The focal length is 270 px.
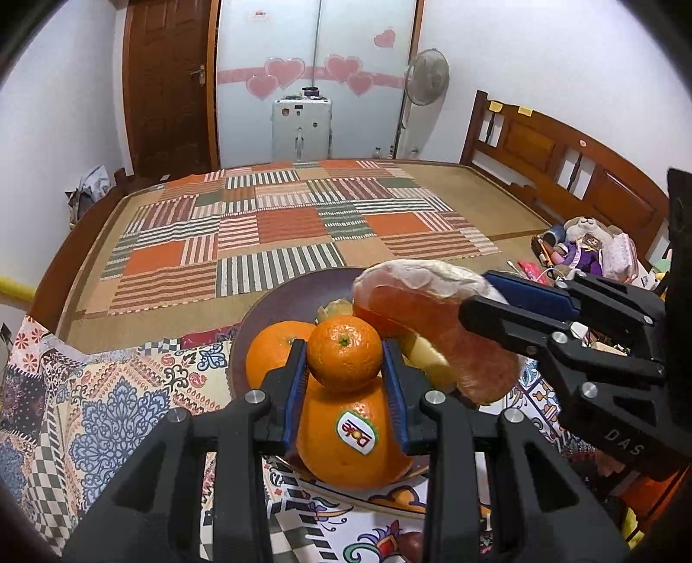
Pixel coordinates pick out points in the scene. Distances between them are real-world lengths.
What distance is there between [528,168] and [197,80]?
8.457 feet

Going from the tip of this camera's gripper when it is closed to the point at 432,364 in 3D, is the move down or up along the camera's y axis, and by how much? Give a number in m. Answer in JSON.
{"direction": "down", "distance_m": 0.024}

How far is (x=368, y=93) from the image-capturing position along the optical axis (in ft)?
5.58

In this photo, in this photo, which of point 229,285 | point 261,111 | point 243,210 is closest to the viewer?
point 229,285

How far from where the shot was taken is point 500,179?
128.5 centimetres

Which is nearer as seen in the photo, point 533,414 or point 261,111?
point 533,414

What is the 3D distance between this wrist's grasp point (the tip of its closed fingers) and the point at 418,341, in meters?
0.07

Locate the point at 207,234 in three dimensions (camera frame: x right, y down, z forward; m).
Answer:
(-0.385, -0.126, 0.658)

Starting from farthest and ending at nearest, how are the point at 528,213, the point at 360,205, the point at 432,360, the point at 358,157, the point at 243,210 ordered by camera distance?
the point at 358,157 → the point at 528,213 → the point at 360,205 → the point at 243,210 → the point at 432,360

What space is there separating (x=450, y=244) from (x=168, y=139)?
2.52 meters

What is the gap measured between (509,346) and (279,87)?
6.673 ft

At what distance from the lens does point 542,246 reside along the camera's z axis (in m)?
0.76

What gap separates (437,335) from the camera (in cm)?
13.0

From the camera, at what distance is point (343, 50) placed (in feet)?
4.62

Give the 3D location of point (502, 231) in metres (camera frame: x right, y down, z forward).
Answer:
(0.580, -0.180, 0.857)

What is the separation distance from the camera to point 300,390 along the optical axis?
91 mm

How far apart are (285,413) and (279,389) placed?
0.01m

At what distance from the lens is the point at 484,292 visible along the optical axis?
0.375ft

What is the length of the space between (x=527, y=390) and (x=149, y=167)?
114.78 inches

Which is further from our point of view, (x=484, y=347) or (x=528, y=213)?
(x=528, y=213)

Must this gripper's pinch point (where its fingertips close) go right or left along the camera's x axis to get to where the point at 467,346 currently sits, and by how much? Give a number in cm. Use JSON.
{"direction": "right", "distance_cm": 6.1}

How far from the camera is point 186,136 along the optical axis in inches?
72.92

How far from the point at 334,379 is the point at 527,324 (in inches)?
3.32

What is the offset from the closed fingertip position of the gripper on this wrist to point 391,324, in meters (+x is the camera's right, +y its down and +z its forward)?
(0.029, -0.006, 0.037)

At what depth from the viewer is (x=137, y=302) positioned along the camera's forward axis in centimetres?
45.4

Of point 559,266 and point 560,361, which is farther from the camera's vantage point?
point 559,266

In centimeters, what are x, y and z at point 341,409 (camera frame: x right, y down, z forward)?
(-0.2, 5.7, 10.7)
